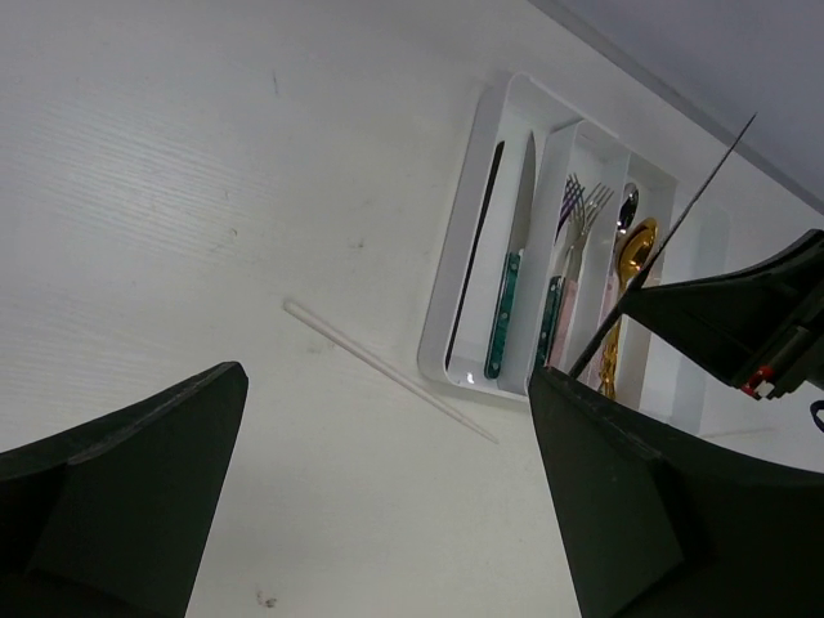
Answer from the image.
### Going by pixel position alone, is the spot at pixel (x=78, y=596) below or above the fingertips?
Below.

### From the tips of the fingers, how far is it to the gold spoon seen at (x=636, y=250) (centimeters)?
44.7 centimeters.

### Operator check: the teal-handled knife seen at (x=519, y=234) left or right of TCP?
Right.

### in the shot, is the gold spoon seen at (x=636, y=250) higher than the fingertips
Yes.

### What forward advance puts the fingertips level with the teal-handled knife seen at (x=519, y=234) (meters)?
0.271 meters.

